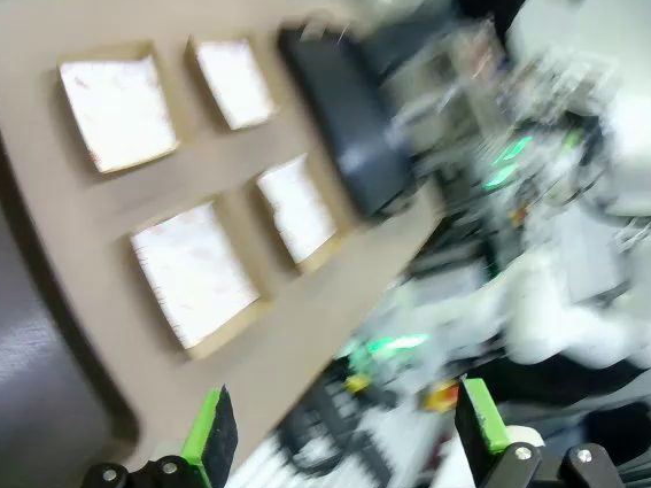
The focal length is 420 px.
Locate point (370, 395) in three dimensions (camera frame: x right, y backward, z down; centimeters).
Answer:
(9.0, -80.3, 30.7)

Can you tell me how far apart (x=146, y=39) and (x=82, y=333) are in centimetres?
36.3

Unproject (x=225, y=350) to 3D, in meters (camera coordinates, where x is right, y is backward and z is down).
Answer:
(-0.111, -0.441, 0.117)

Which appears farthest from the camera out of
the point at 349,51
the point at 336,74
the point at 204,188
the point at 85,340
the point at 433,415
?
the point at 433,415

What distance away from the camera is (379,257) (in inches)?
28.82

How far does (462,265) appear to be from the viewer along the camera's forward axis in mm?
2429

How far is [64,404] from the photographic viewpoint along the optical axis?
0.287m

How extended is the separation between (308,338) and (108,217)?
0.980 feet

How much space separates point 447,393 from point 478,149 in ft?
5.694

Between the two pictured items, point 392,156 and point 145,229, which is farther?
point 392,156

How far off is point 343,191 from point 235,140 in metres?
0.226

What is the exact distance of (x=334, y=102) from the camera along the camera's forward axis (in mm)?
738

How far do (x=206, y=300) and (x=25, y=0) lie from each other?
0.423 m

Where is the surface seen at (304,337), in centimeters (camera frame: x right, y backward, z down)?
(-2.8, -54.1, 12.3)

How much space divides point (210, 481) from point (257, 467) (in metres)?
0.556

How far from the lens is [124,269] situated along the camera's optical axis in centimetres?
37.3

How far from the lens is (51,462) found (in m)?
0.258

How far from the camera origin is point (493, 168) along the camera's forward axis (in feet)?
7.579

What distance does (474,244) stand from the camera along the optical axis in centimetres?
246.9

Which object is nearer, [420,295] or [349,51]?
[349,51]

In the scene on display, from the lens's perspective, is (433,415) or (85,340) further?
(433,415)

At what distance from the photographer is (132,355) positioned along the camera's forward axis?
0.355 metres

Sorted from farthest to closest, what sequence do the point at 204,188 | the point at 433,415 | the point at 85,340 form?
the point at 433,415 > the point at 204,188 > the point at 85,340
